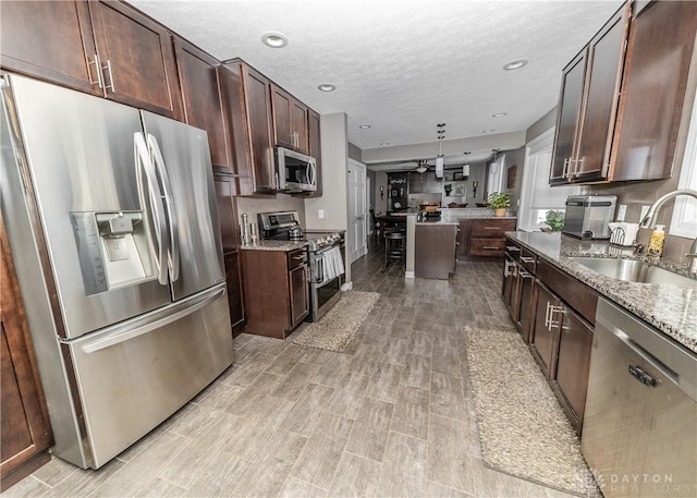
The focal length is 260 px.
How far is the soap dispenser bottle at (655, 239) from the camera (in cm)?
166.7
